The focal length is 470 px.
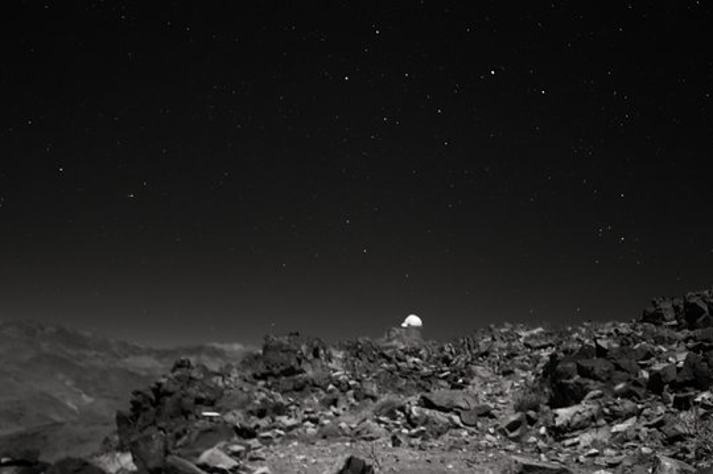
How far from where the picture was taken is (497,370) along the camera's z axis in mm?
16997

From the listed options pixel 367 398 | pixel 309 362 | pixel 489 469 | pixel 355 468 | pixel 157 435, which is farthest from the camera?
pixel 309 362

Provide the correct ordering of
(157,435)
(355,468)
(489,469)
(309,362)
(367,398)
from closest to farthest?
(355,468) → (489,469) → (157,435) → (367,398) → (309,362)

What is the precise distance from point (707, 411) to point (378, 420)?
7.92m

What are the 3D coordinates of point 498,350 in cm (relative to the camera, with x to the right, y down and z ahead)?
(601, 484, 1915)

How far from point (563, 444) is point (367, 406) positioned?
20.3 ft

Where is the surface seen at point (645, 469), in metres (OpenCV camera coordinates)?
(5.16, 4.18, 7.85)

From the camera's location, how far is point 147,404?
16.3 m

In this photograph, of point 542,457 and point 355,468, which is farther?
point 542,457

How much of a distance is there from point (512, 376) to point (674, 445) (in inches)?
294

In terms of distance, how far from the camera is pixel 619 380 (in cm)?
1211

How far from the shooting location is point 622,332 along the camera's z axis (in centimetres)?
1673

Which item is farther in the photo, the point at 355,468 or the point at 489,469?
the point at 489,469

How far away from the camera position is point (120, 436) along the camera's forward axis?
1568 cm

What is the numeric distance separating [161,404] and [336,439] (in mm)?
7015

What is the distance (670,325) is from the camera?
16.2 meters

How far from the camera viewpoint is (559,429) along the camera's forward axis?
1094cm

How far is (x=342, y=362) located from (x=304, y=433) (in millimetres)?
6208

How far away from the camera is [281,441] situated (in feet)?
39.8

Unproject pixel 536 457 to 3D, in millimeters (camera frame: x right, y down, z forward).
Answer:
(4021, 4940, 9960)

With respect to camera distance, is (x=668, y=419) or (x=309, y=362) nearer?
(x=668, y=419)

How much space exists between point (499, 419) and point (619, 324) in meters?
9.62

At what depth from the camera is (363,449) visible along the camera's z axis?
437 inches
